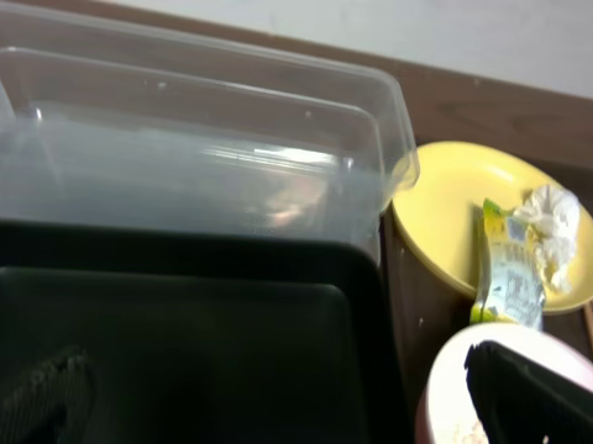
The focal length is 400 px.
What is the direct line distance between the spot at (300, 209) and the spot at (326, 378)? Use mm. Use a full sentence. Measured in 3D, the distance from the spot at (300, 209) to the spot at (326, 378) is 106 mm.
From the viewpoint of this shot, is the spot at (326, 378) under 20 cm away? no
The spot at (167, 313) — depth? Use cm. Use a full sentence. The camera sees the spot at (167, 313) at a depth of 25.6 cm.
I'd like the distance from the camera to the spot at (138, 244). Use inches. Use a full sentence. The depth of the spot at (138, 244) is 10.1 in.
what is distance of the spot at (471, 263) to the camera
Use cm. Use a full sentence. Seen from the camera, the spot at (471, 263) lies at a depth of 32.9 cm.
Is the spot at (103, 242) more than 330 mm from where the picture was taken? no
